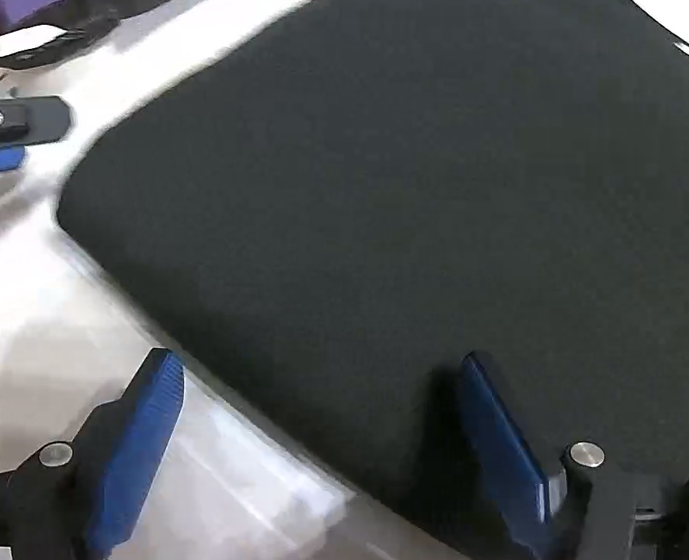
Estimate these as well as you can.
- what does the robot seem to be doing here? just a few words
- maybe reaching for the edge of a flat, dark sheet
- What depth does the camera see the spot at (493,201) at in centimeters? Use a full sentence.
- The distance between the camera and the spot at (493,201) comes out to 17.7cm.
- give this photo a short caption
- open gripper over a dark mat-like sheet
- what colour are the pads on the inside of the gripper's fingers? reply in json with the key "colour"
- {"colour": "blue"}
